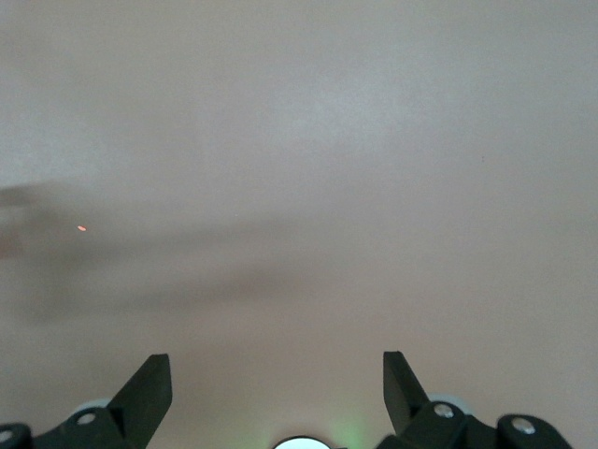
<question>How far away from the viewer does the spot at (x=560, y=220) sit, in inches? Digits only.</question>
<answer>25.0</answer>
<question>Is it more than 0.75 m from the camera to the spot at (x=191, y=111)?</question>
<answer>no</answer>
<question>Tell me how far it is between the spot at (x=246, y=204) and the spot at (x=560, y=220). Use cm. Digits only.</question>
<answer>55.5</answer>
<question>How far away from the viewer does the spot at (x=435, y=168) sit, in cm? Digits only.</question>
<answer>61.7</answer>
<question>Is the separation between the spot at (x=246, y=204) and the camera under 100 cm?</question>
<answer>yes</answer>
